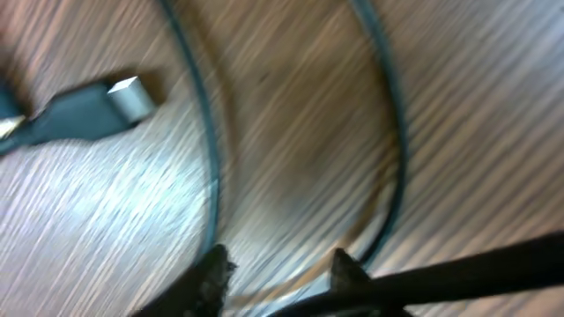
Going 7 centimetres along the direction the fingers point: short of the black connector at column 99, row 110 still?
No
Seen from my wrist camera, is the black connector at column 99, row 110 above or below my line, and how far, in cm?
4.2 centimetres up
Does the end effector need a leftward or rightward shift to align with the black connector at column 99, row 110?
Left
